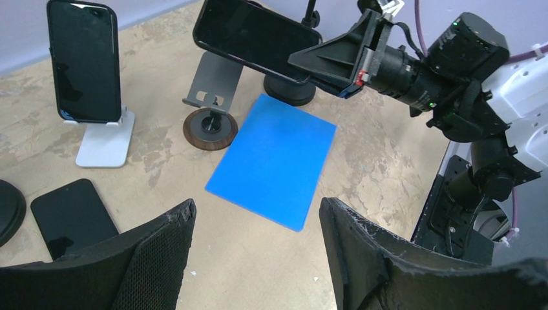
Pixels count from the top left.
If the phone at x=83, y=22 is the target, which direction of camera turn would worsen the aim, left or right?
Right.
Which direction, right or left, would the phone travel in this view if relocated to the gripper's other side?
Right.
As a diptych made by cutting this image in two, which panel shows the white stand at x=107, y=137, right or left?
Left.
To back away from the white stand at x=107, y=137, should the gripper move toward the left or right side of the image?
Right.
